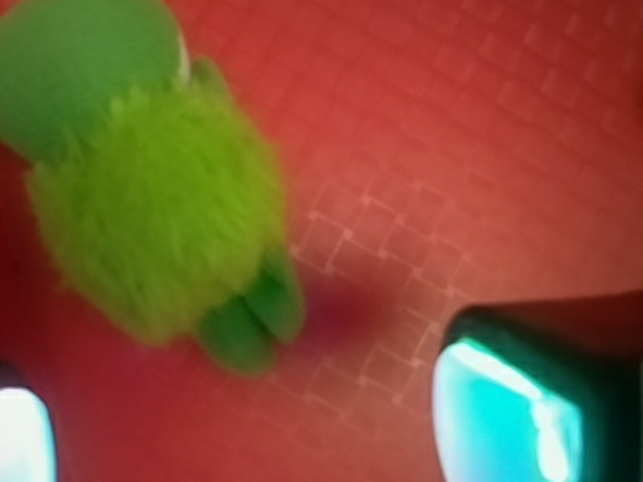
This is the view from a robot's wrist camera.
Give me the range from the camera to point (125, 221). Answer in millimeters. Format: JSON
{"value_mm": 72}

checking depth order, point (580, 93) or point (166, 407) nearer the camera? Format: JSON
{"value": "point (166, 407)"}

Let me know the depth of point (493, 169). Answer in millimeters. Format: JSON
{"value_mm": 115}

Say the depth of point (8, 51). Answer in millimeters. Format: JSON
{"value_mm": 74}

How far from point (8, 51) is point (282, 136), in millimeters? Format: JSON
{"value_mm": 54}

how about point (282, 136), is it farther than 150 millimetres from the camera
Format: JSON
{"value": false}

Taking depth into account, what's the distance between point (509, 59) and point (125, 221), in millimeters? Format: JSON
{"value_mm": 92}

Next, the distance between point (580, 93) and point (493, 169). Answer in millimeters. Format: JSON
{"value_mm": 29}

